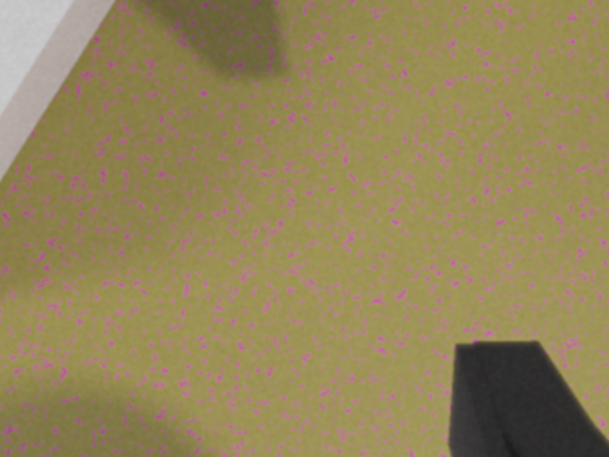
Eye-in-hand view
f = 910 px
I'd like the distance from the camera to the point at 310,297.
(A) 78 mm
(B) 122 mm
(C) 190 mm
(D) 296 mm
Answer:
(C) 190 mm
I'd like the distance from the camera to the point at 384,156.
(A) 186 mm
(B) 354 mm
Answer:
(A) 186 mm
I'd like the distance from the camera to the point at 287,224.
(A) 496 mm
(B) 115 mm
(C) 187 mm
(D) 305 mm
Answer:
(C) 187 mm
I'd like the distance from the camera to the point at 352,88.
(A) 43 mm
(B) 89 mm
(C) 380 mm
(D) 184 mm
Answer:
(D) 184 mm
I'd like the distance from the camera to the point at 287,191.
(A) 538 mm
(B) 186 mm
(C) 915 mm
(D) 316 mm
Answer:
(B) 186 mm
I'd like the distance from the camera to the point at 22,353.
(A) 116 mm
(B) 188 mm
Answer:
(B) 188 mm
How much distance lies between the point at 352,88 and the point at 310,297, point to point?
(A) 44 mm
(B) 84 mm
(C) 23 mm
(D) 12 mm
Answer:
(A) 44 mm
